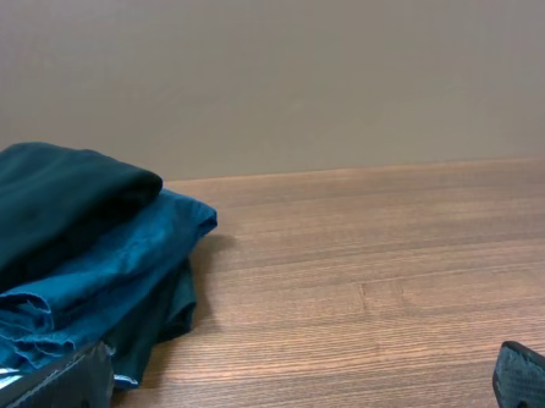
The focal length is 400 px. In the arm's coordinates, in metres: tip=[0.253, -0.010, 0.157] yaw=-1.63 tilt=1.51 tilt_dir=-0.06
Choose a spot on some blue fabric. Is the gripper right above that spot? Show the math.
Blue fabric: at (51, 315)
Where the gripper would land: below the image
Gap right in the image ≈ -0.154 m
Gap up in the image ≈ 0.109 m
Image right, in the arm's axes = (cos(yaw), sin(yaw)) = (cos(-1.63), sin(-1.63)) = (-0.059, -0.998)
Image up, in the arm's axes = (-sin(yaw), cos(yaw)) = (0.998, -0.059)
Move = gap right * image right + gap up * image up = -0.154 * (-0.059, -0.998) + 0.109 * (0.998, -0.059) = (0.118, 0.147) m
Target = tip + move = (0.253, -0.010) + (0.118, 0.147) = (0.371, 0.137) m
Distance to move = sqrt(0.118^2 + 0.147^2) = 0.189 m
Lined up (within 0.02 m)? 0.189 >= 0.02, so no
